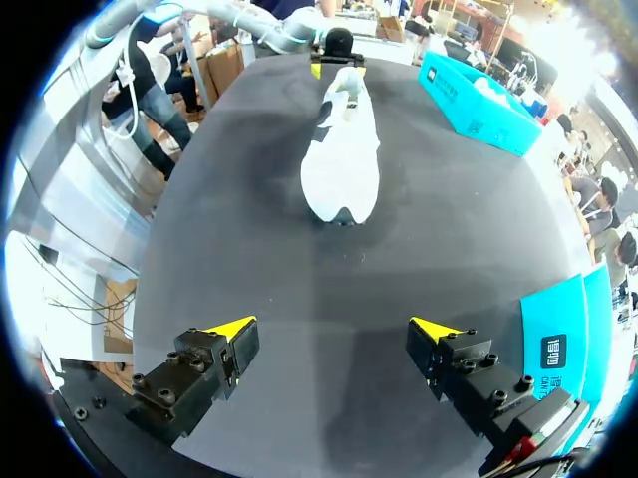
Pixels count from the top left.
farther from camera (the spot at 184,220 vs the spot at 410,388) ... the spot at 184,220
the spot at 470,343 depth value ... 6.1 cm
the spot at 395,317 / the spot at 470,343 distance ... 18.6 cm
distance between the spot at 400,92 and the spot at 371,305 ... 59.4 cm
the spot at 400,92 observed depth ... 47.5 cm
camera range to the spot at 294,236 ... 27.4 cm
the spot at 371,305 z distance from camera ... 24.4 cm
